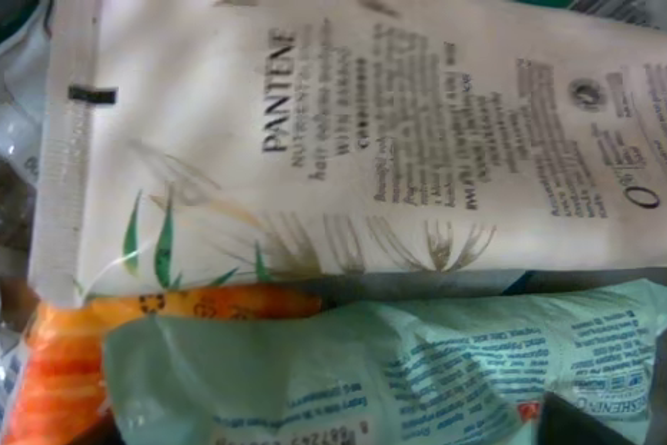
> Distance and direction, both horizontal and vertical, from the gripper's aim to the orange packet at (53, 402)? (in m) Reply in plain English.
Slide 0.055 m left and 0.010 m up.
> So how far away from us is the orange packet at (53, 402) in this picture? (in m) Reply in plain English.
Roughly 0.086 m.
